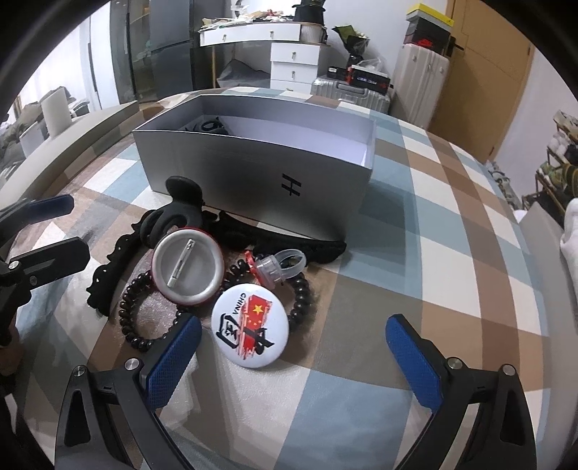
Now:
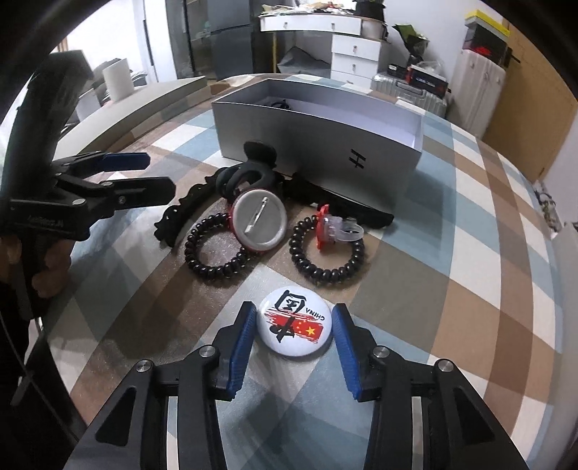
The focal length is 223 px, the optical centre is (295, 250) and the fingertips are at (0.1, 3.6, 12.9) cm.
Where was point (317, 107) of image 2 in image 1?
[252, 122]
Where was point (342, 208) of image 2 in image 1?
[282, 247]
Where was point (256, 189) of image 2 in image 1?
[178, 231]
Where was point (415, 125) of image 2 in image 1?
[363, 130]
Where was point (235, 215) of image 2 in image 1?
[154, 265]
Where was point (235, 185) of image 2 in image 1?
[160, 235]
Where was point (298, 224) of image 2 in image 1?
[231, 269]
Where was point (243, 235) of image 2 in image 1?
[166, 288]
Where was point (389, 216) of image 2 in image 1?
[341, 244]
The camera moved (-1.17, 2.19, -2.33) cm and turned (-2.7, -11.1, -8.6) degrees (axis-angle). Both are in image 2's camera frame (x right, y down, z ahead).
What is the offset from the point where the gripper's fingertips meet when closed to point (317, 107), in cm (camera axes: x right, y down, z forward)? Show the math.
Match in image 1: (252, 122)
Lens distortion: too large to triangulate
Estimated depth ≈ 21.1 cm
Right of the camera ≈ 2.4 cm
Down from the camera ≈ -16.0 cm
From the fingertips = (right, down, depth) − fingertips = (2.4, -16.0, 21.1) − (0.1, 3.6, 12.9) = (2.3, -19.6, 8.2) cm
Would closing now pinch that exact spot? no
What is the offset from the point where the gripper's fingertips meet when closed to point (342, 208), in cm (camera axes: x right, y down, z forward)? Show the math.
Match in image 1: (282, 247)
Lens distortion: small
With the camera's turn undone = (282, 247) rotated by (2.7, 11.1, 8.6) degrees = (327, 238)
Parallax in y = 238 − 208 = 30 px
Pixels from centre = 238 − 250 = -12 px
Depth = (focal length × move down − pixels from centre × move ahead) / parallax = (223 × 2.19 − (-12) × (-2.33)) / 30 = (488.37 − 27.96) / 30 = 460.41 / 30 = 15.3 cm
Right of the camera = (x − centre x) × depth / focal length = (342 − 295) × 15.3 / 223 = 3.2 cm
Down from the camera = (y − centre y) × depth / focal length = (208 − 250) × 15.3 / 223 = -2.9 cm
From the fingertips = (right, down, depth) − fingertips = (3.2, -2.9, 15.3) − (0.1, 3.6, 12.9) = (3.1, -6.5, 2.4) cm
Would closing now pinch that exact spot? no
